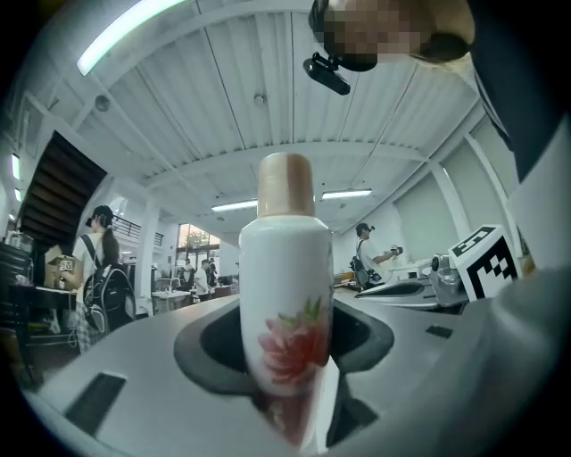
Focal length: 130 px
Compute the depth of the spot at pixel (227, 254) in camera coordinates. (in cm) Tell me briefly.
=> The spot at pixel (227, 254) sits 484.9 cm from the camera.
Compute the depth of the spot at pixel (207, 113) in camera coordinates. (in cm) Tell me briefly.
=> The spot at pixel (207, 113) sits 123.8 cm from the camera.
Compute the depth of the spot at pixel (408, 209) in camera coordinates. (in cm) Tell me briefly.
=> The spot at pixel (408, 209) sits 290.3 cm from the camera.
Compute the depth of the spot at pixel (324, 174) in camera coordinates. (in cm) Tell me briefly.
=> The spot at pixel (324, 174) sits 272.1 cm from the camera.
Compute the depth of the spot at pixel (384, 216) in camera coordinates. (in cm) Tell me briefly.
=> The spot at pixel (384, 216) sits 385.1 cm from the camera.
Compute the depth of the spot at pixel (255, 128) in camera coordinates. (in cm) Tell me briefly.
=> The spot at pixel (255, 128) sits 160.1 cm from the camera.
